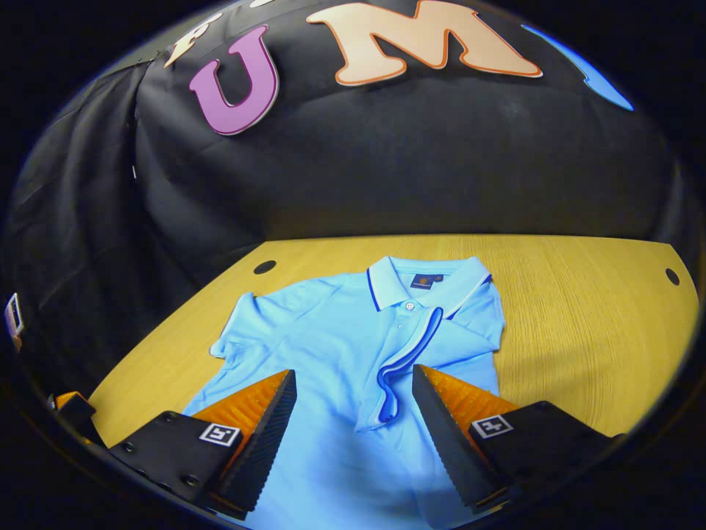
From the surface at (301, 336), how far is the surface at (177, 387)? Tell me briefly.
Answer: About 0.224 meters apart.
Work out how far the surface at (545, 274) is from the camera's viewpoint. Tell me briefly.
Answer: Somewhere near 0.257 meters.
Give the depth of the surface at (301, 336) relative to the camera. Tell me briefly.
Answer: 0.282 meters, roughly.
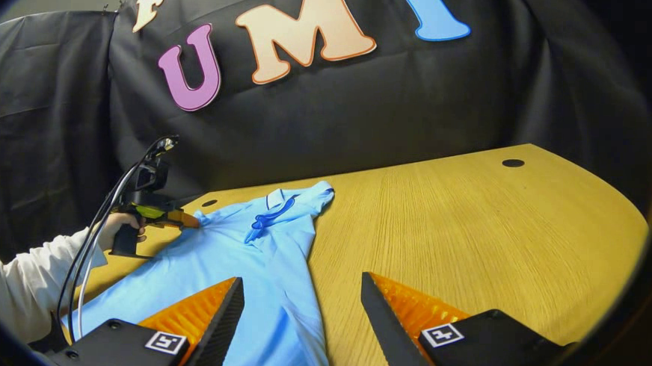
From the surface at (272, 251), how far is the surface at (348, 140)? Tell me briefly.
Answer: About 0.419 meters apart.
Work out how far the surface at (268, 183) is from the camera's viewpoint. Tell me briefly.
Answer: Somewhere near 0.760 meters.
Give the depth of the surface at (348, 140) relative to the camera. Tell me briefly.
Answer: 0.642 meters, roughly.
